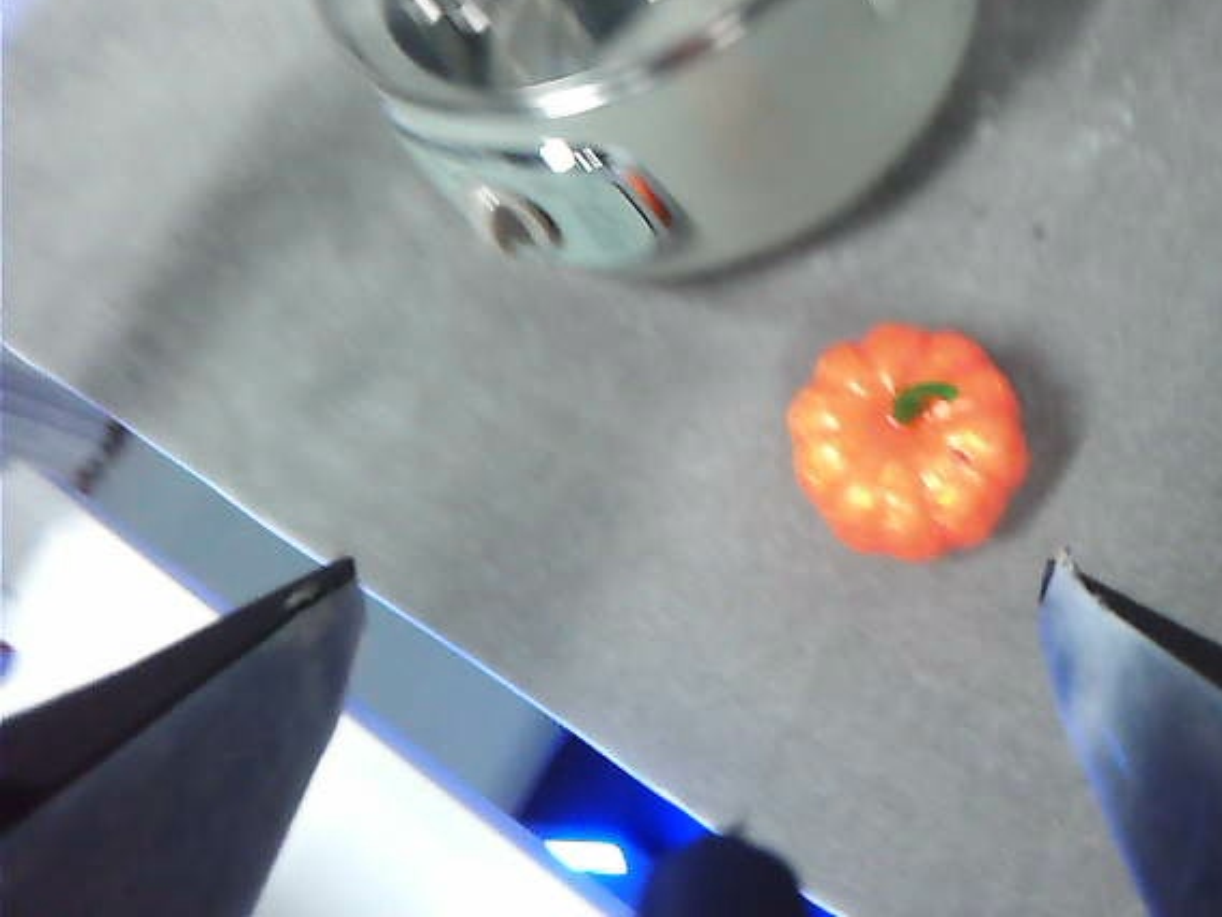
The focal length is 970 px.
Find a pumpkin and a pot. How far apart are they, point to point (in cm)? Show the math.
Pumpkin: at (908, 444), depth ≈ 31.6 cm
Pot: at (713, 121), depth ≈ 32.0 cm
Offset across the image ≈ 12.4 cm
Depth offset = 32.0 - 31.6 = 0.4 cm
Total distance = sqrt(offset across the image^2 + depth offset^2) = sqrt(12.4^2 + 0.4^2) = 12.4 cm
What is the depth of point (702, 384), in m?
0.409
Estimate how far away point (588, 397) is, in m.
0.427
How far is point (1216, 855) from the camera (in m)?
0.096
